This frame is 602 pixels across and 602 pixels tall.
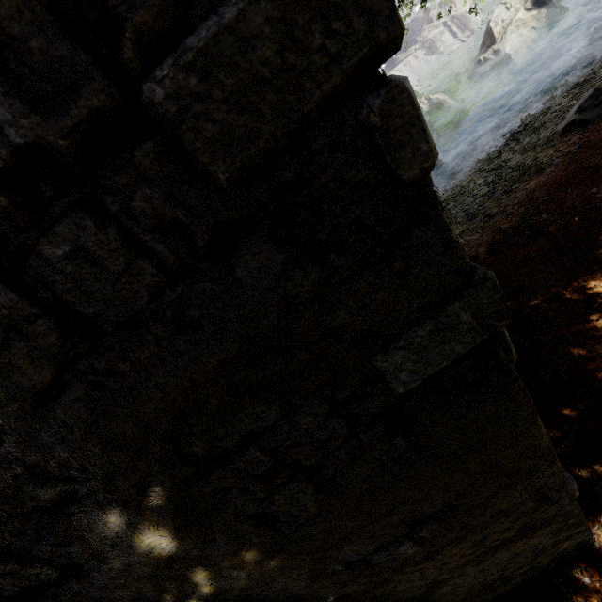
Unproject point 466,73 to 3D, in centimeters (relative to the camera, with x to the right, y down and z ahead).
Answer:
(1139, -1567, 2077)

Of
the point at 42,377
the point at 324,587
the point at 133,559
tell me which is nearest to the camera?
the point at 42,377

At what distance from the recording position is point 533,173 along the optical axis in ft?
27.4

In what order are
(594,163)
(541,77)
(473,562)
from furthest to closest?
(541,77) → (594,163) → (473,562)

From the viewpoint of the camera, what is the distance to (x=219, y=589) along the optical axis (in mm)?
2035

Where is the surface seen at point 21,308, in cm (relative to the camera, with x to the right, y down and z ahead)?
(-95, 2, 102)

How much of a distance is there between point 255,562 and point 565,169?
9751 millimetres

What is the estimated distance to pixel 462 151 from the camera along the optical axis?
14617 mm

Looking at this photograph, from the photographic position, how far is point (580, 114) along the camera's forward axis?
8.50m

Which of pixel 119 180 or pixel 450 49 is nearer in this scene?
pixel 119 180

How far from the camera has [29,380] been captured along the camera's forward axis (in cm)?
113

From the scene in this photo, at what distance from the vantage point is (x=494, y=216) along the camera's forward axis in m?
8.11

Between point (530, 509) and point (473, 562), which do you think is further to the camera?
point (473, 562)

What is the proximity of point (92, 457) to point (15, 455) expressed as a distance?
0.28 metres

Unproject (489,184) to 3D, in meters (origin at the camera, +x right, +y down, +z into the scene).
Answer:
(6.17, -3.80, 9.85)

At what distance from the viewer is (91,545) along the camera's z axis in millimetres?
1600

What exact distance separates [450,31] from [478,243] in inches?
1505

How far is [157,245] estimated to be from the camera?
40.4 inches

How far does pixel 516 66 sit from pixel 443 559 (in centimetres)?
2657

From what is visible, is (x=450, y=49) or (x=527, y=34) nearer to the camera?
(x=527, y=34)

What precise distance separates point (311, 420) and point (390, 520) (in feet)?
4.13

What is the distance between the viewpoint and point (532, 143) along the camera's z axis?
9.89 m

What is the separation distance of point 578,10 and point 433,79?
13.6 m
